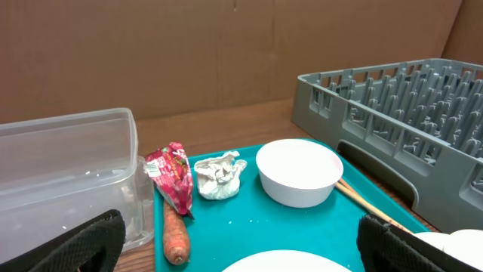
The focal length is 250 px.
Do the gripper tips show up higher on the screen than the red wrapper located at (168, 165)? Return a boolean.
false
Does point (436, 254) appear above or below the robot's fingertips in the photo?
below
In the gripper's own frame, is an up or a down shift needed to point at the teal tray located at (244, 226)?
down
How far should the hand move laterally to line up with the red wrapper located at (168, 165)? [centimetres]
left by 11 cm
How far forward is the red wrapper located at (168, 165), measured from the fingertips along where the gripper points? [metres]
0.24 m
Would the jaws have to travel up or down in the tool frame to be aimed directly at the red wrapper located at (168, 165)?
down
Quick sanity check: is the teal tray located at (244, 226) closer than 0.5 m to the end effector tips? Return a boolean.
true
